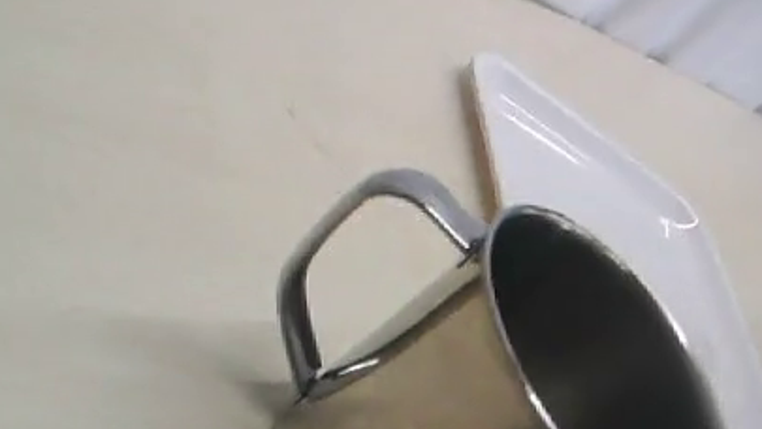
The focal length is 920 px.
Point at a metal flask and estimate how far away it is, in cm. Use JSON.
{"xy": [572, 384], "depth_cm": 24.0}
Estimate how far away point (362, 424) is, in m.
0.198
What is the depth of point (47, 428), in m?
0.185
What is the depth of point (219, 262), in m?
0.245
